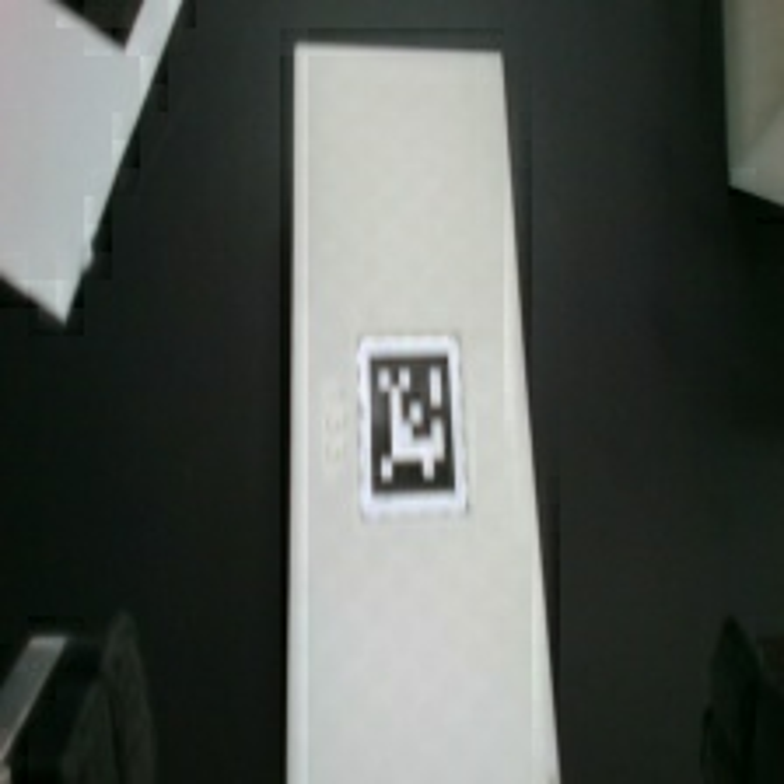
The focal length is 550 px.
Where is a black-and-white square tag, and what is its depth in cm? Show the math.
Position in the image: (411, 460)
Edges: (363, 427), (461, 424)
Apparent size = sqrt((461 - 363)**2 + (427 - 424)**2) = 98 px
Physical size ~ 2.4 cm
Distance = focal length * physical size / apparent size = 550 * 2.4 / 98 = 13.5 cm
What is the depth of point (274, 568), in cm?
15.2
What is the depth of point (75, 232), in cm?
16.6
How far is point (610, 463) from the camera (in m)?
0.166
